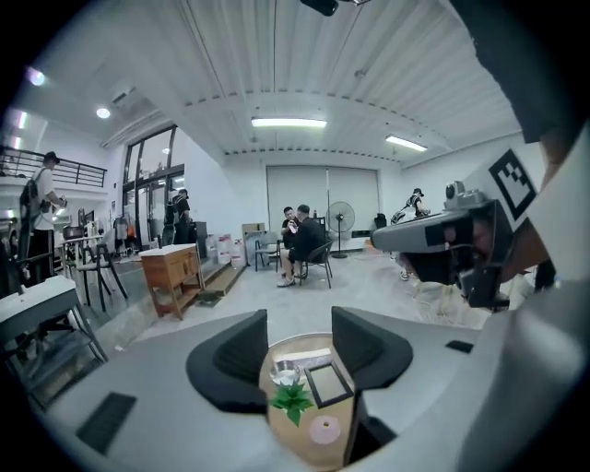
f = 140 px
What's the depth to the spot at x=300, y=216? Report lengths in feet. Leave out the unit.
6.6
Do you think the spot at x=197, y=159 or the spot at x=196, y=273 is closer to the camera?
spot at x=196, y=273
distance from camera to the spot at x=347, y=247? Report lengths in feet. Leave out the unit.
12.7
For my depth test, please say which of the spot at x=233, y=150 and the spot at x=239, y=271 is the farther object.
spot at x=233, y=150
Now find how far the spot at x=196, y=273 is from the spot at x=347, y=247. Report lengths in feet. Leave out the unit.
11.8
